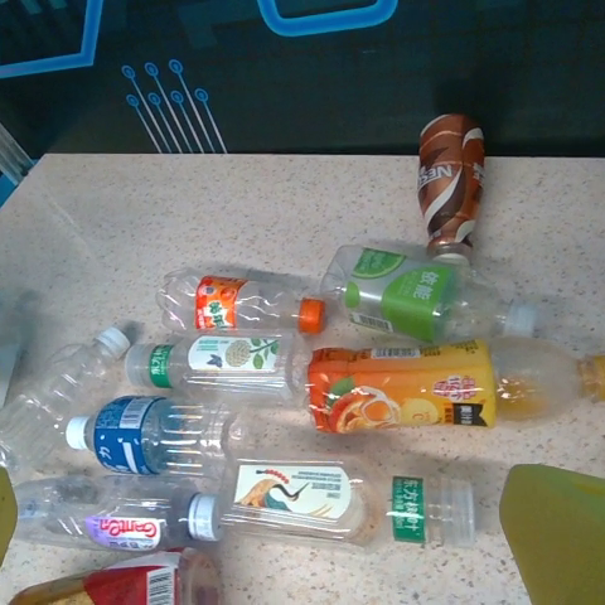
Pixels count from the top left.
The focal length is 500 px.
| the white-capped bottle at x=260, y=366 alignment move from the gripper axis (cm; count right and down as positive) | (1, 14) |
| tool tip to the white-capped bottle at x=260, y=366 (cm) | 29 |
